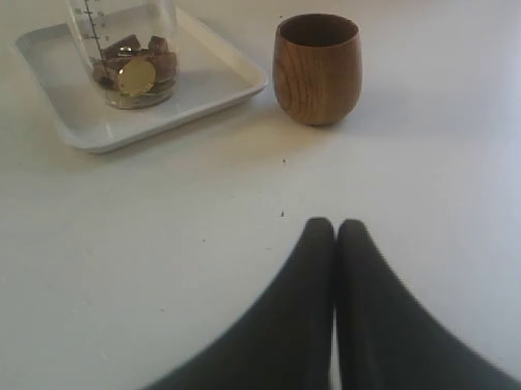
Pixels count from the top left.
The measuring cup at (x=114, y=11) from the tray at (x=208, y=89), distance (m)? Use a full sentence.

As the crow flies, the measuring cup at (x=114, y=11) to the tray at (x=208, y=89) is 0.117 m.

Compared to 0.1 m, is the wooden cup at (x=318, y=67) wider? (yes/no)

No

Say the depth of the wooden cup at (x=318, y=67). In m, please. Tell me briefly.

The depth of the wooden cup at (x=318, y=67) is 0.424 m.

Check which of the tray at (x=208, y=89) and the measuring cup at (x=114, y=11) is farther from the camera. Use a full sentence.

Between the measuring cup at (x=114, y=11) and the tray at (x=208, y=89), the one that lies farther from the camera is the tray.

